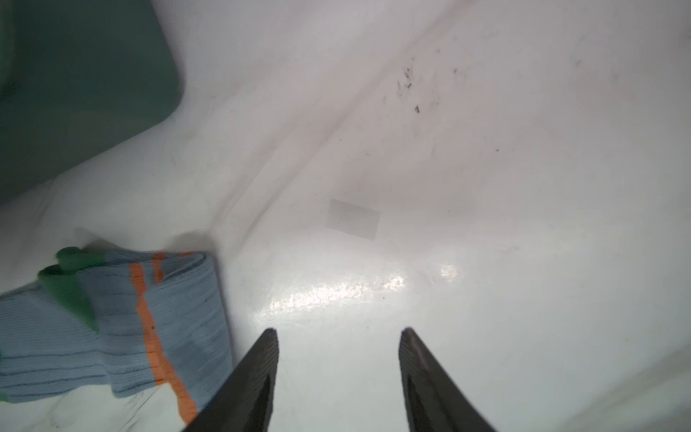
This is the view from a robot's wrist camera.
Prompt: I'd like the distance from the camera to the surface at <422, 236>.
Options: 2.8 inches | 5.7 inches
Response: 5.7 inches

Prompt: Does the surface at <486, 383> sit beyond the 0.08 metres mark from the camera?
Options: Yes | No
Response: Yes

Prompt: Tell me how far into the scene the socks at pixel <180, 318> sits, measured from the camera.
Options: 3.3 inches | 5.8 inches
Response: 5.8 inches

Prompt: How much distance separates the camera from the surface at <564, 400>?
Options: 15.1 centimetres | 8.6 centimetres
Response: 15.1 centimetres

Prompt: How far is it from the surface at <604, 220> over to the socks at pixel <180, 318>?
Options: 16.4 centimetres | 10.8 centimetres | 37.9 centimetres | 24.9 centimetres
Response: 24.9 centimetres

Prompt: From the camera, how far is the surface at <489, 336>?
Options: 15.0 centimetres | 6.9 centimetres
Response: 15.0 centimetres

